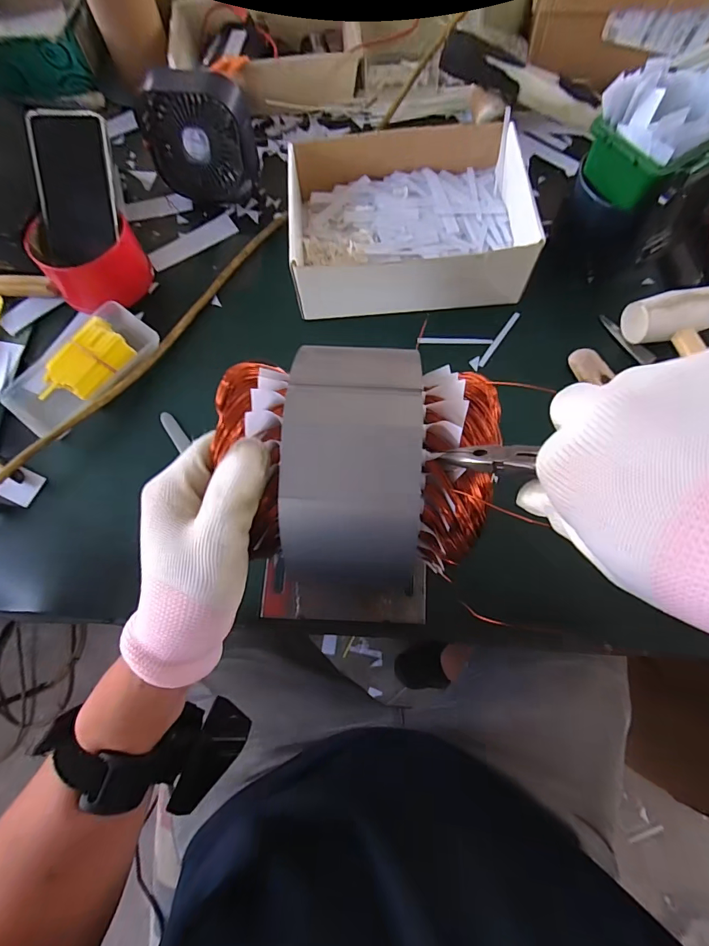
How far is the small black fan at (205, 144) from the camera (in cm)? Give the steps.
Opposite edges: (202, 66), (202, 205)
Actual span ≈ 16.1 cm
Span in pixels = 205 - 66 = 139 px
Focal length ≈ 430 px
Depth = focal length * actual span / span in pixels = 430 * 16.1 / 139 = 49.8 cm
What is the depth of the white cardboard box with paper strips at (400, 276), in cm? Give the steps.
Opposite edges: (287, 221), (542, 222)
Actual span ≈ 27.6 cm
Span in pixels = sqrt((542 - 287)^2 + (222 - 221)^2) = 255 px
Depth = focal length * actual span / span in pixels = 430 * 27.6 / 255 = 46.5 cm
